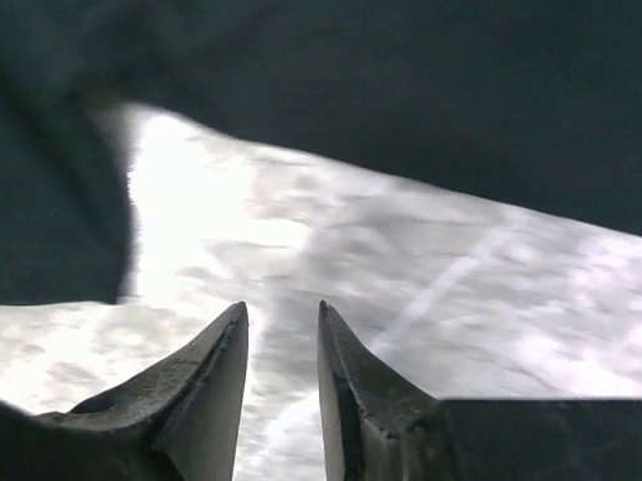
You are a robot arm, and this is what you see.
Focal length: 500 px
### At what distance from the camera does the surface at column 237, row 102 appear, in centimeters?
Roughly 15.1 centimeters

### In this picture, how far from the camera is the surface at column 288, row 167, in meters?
Roughly 0.161 meters

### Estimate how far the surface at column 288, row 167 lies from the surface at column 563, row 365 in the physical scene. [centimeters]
Roughly 13.1 centimeters

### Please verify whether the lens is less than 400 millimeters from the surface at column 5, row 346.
Yes

